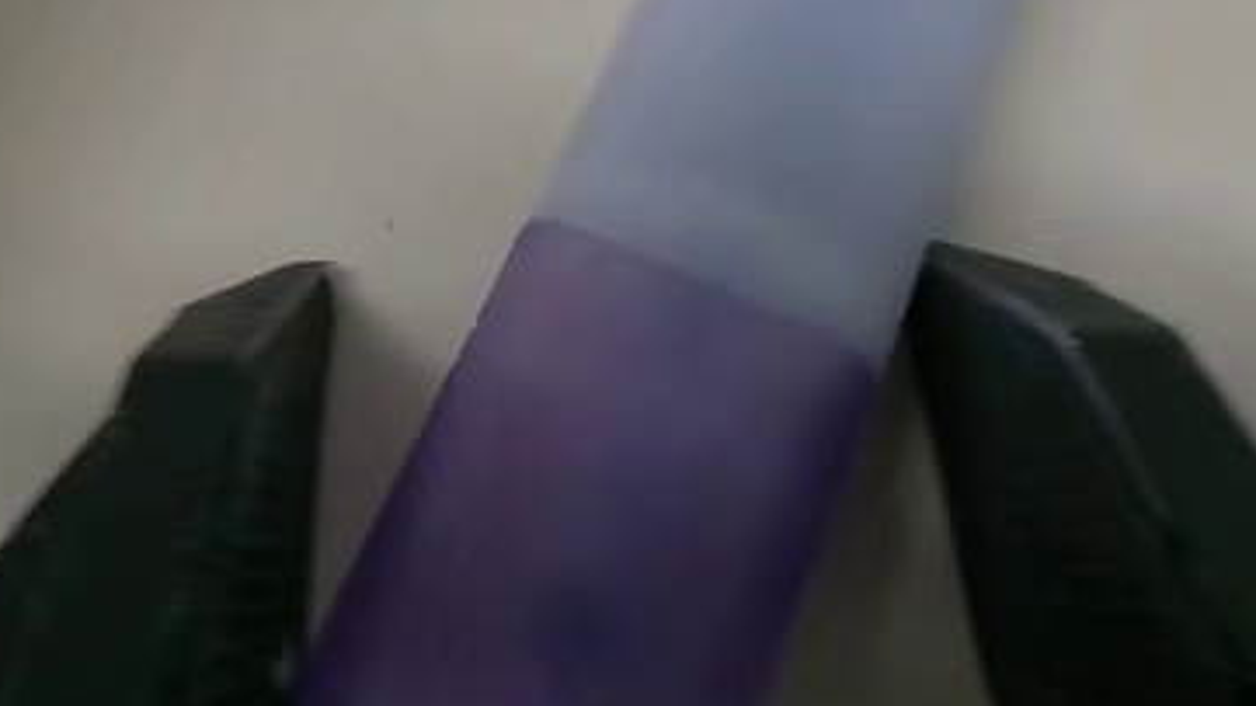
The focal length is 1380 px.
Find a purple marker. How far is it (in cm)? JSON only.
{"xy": [554, 631], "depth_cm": 8.2}
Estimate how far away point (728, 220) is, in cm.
9.1
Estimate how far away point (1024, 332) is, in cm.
7.9
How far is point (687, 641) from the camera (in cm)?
8.2
